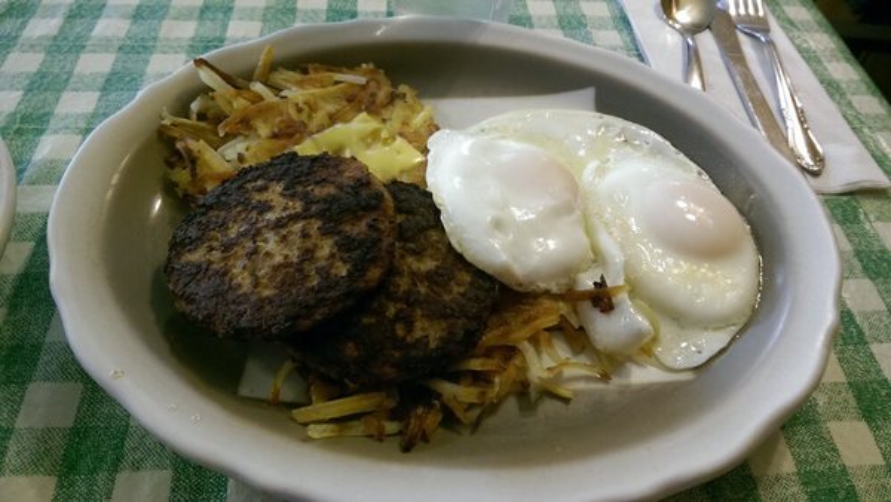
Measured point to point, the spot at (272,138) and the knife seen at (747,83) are 244 millimetres apart.
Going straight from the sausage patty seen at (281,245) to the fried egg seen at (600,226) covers 130 millimetres.
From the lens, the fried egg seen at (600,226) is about 364 millimetres away.
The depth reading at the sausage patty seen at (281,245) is 316 millimetres.
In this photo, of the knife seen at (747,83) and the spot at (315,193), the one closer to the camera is the spot at (315,193).
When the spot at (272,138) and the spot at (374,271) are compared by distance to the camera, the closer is the spot at (374,271).
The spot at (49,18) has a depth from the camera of 477 millimetres.
